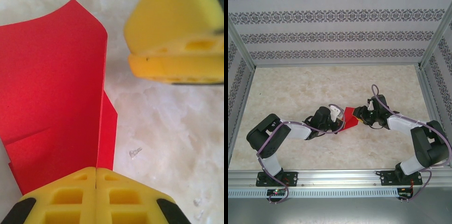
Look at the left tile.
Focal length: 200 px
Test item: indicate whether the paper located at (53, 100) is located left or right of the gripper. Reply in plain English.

From the hand's current position, the paper located at (53, 100) is to the left.

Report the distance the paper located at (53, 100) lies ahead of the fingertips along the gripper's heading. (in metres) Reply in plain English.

The forward distance from the fingertips along the approach axis to the paper located at (53, 100) is 0.064 metres.

